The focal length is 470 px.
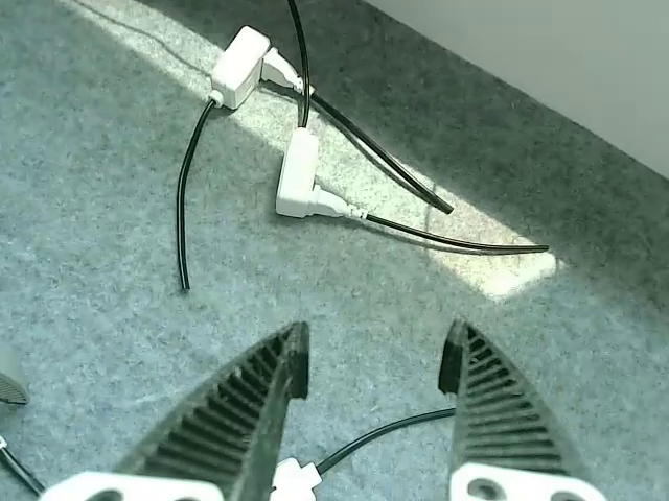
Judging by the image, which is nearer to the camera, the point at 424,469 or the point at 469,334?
the point at 469,334

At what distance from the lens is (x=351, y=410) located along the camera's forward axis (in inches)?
11.01

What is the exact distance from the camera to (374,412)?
28.1 cm

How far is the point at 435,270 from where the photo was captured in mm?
310

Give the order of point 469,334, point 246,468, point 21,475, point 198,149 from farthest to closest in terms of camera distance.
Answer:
point 198,149 → point 21,475 → point 469,334 → point 246,468

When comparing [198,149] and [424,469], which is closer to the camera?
[424,469]

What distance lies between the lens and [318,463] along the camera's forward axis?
10.61 inches

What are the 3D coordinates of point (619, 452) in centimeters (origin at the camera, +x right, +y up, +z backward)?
(16.7, -12.3, -28.8)

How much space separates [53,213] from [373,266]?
204 millimetres

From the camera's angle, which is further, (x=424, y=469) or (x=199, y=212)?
(x=199, y=212)

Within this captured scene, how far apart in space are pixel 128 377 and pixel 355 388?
13.2cm

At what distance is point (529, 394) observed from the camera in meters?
0.10

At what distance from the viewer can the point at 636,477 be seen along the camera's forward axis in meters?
0.28

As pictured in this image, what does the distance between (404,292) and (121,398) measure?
0.18 m

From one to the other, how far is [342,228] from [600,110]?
0.20m

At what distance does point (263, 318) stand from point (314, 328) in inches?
1.24

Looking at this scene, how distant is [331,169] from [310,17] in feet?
0.42

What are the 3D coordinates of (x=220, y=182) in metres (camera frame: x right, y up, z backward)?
(-0.084, 0.046, -0.313)

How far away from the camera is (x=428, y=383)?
289mm

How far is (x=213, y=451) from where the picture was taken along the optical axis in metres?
0.08

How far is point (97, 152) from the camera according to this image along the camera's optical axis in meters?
0.31

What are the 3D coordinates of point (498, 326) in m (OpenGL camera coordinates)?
(0.097, -0.048, -0.304)

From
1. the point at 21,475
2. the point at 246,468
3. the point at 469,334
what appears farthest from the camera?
the point at 21,475
